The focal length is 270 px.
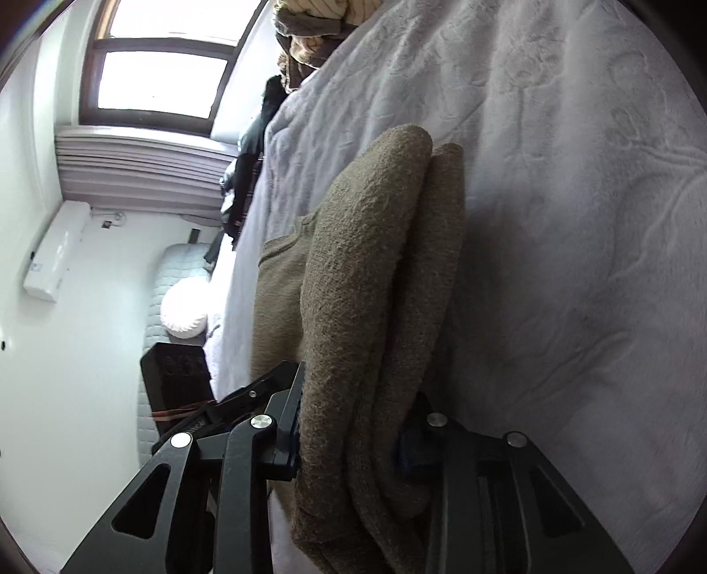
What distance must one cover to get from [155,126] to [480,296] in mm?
2388

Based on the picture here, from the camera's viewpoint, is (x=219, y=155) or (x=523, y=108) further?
(x=219, y=155)

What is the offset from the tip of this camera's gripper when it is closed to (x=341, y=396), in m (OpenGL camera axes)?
(-0.002, 0.010, 0.057)

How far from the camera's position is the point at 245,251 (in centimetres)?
66.8

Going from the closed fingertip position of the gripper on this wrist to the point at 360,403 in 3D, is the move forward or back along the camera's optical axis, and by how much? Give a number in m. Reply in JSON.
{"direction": "back", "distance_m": 0.054}

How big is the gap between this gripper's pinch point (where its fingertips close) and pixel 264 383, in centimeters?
8.5

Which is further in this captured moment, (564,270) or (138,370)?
(138,370)

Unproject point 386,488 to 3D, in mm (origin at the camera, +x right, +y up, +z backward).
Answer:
(13, -59, -70)

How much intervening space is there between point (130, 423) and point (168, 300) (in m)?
0.880

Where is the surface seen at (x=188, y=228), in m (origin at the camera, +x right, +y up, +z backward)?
(-1.418, 0.656, -2.084)

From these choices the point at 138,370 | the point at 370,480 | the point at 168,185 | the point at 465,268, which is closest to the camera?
the point at 370,480

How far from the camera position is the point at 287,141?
0.439 m

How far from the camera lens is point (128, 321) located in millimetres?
1477

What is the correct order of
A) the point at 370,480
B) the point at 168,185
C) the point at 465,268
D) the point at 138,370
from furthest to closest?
the point at 168,185 > the point at 138,370 > the point at 465,268 > the point at 370,480

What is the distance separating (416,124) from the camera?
0.156 m

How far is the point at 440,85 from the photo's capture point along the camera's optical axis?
13.2 centimetres

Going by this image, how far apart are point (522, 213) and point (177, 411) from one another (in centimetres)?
27.5

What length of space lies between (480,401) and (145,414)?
5.432 feet

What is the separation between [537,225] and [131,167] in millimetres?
2383

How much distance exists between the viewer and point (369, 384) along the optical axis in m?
0.077

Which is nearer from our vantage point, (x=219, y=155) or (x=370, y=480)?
(x=370, y=480)

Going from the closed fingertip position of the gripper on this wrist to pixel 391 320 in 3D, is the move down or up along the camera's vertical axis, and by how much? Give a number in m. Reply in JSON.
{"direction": "up", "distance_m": 0.031}

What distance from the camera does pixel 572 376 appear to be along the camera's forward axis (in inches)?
2.56

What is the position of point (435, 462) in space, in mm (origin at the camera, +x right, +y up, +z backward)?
(24, -44, -62)

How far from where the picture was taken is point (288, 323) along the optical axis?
208 millimetres

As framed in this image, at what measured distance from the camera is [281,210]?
402 mm

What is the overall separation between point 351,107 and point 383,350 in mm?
262
